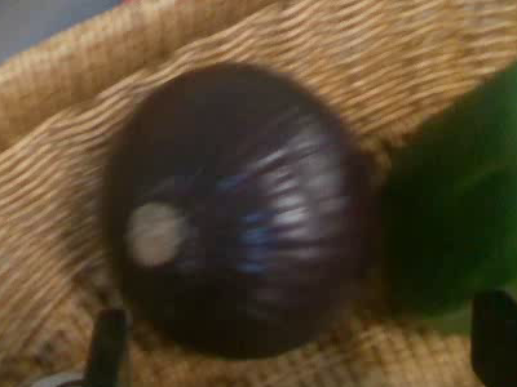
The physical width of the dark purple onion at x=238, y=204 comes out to 7.1 cm.
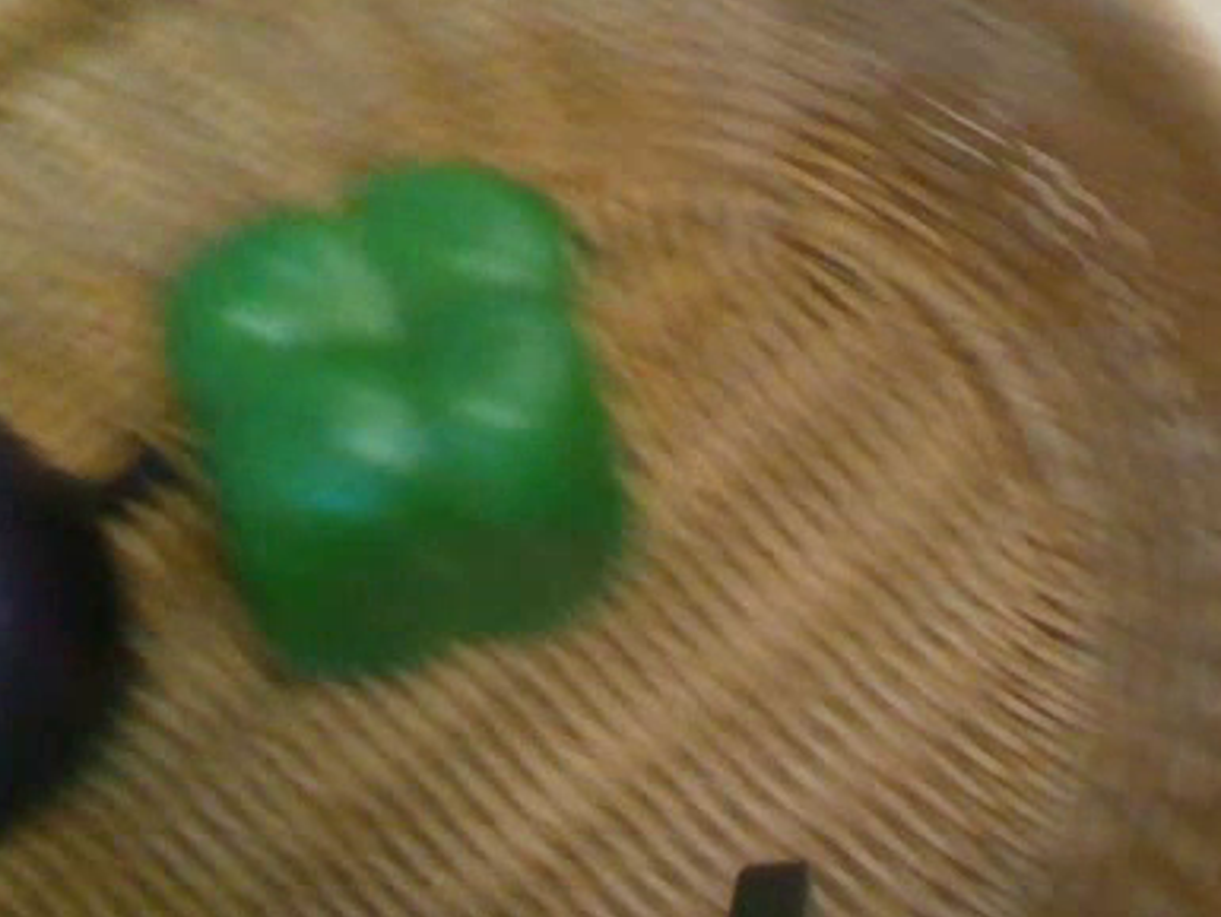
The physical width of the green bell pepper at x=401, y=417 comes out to 5.8 cm.
